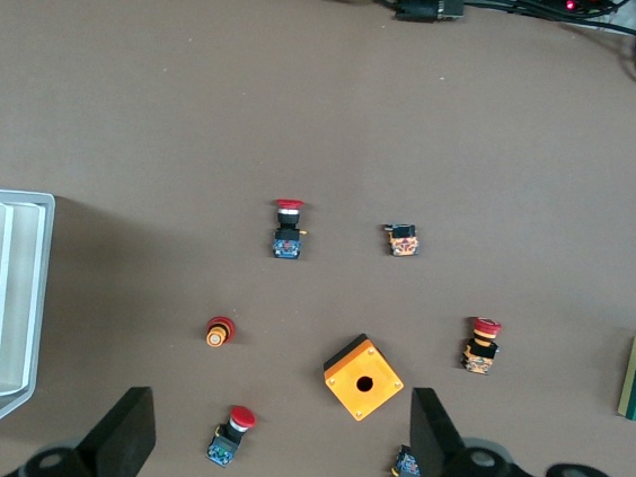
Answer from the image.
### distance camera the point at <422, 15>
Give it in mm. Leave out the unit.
585

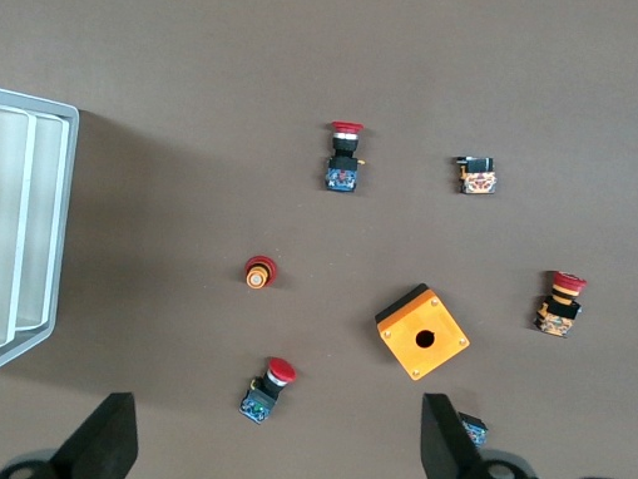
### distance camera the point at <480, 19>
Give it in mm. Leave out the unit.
556

